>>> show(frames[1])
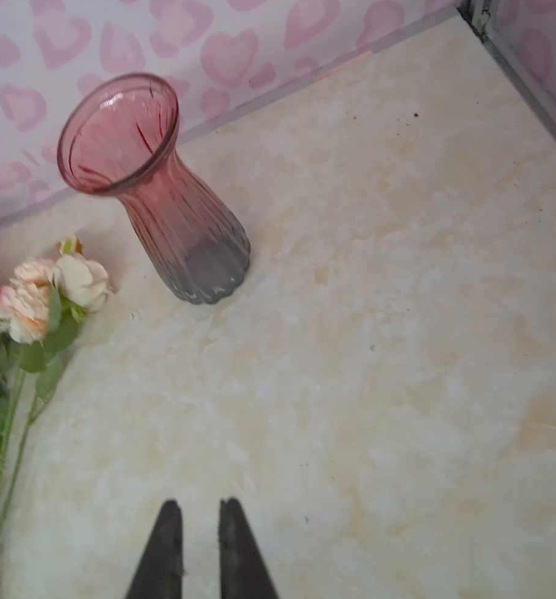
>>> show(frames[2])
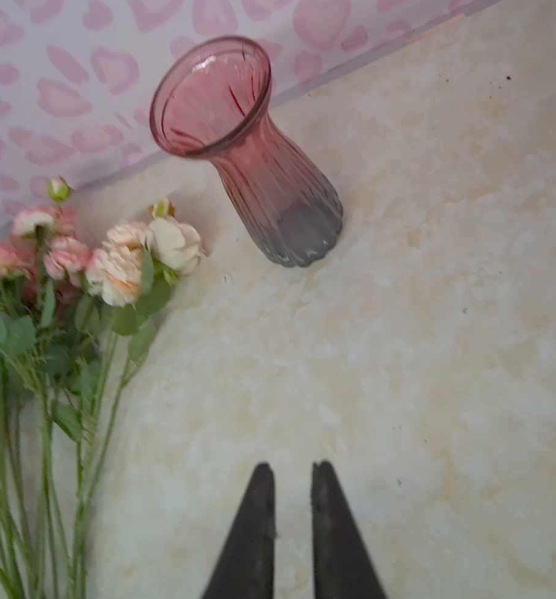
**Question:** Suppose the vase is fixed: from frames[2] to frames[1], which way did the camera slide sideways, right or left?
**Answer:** right

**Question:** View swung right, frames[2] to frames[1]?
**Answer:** yes

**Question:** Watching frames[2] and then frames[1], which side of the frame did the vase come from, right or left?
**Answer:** right

